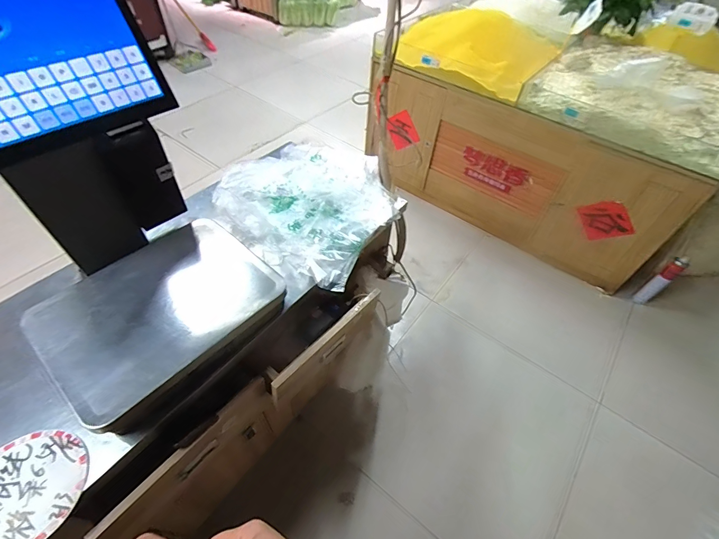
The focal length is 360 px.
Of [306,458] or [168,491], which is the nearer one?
[168,491]

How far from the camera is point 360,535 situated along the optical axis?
1229 millimetres

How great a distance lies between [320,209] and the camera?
3.041 feet

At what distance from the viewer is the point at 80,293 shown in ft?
2.235

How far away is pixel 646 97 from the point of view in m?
1.533

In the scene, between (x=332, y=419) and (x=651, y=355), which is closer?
(x=332, y=419)

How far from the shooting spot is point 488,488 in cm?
132.9

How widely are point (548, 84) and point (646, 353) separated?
1349 mm

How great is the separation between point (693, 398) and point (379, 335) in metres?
1.476

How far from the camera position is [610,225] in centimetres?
168.4

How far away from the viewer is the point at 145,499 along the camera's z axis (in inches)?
24.37

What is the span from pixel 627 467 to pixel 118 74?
6.229 feet

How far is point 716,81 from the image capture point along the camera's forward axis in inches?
66.16

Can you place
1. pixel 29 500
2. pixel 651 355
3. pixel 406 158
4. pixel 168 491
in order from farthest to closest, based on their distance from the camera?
pixel 406 158 > pixel 651 355 > pixel 168 491 > pixel 29 500

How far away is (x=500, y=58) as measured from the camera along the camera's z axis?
74.13 inches

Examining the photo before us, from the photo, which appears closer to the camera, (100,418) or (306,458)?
(100,418)

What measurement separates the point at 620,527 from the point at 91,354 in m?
1.656

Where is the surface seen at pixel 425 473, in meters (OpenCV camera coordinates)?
(0.253, 0.780, 1.370)

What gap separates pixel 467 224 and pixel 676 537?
1.624m

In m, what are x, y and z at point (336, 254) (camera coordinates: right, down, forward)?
(-0.055, -0.036, 0.864)

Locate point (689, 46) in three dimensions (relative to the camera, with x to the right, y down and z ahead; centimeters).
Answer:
(175.5, -118.6, 191.1)

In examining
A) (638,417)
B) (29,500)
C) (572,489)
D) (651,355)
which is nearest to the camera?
(29,500)

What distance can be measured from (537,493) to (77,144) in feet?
5.489
